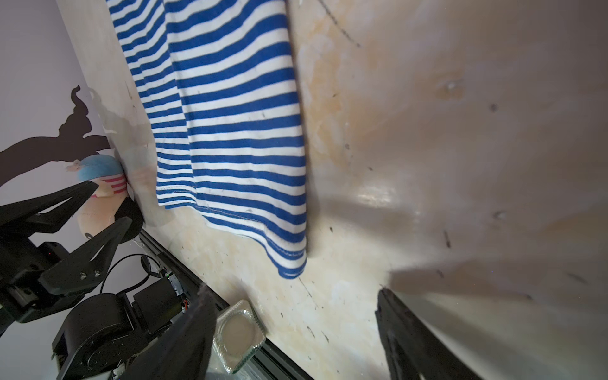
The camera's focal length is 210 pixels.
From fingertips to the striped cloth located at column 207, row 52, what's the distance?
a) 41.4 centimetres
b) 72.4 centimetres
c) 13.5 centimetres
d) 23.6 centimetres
c
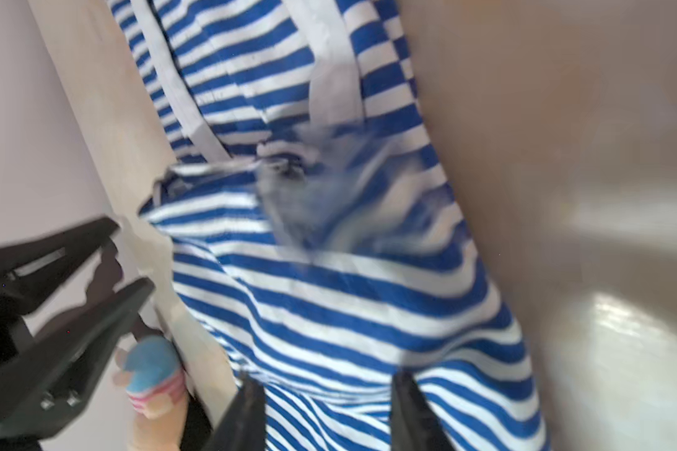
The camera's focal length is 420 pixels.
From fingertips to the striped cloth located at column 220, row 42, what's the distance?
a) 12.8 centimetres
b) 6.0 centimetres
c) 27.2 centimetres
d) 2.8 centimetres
a
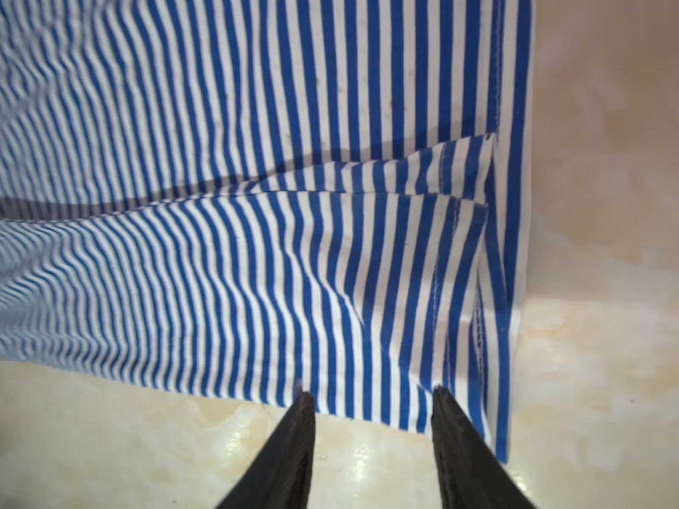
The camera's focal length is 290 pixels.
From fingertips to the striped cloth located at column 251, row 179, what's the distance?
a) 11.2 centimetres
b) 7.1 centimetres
a
